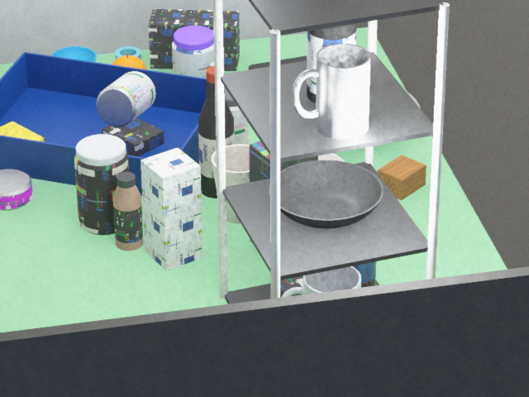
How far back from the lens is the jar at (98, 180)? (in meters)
3.1 m
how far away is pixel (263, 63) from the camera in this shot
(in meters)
3.7 m
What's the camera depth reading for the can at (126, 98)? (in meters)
3.4 m
